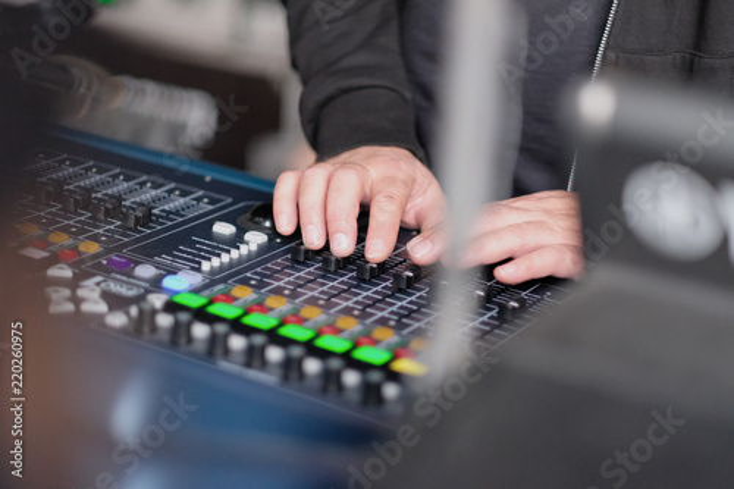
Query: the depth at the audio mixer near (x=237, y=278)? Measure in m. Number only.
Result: 1.252
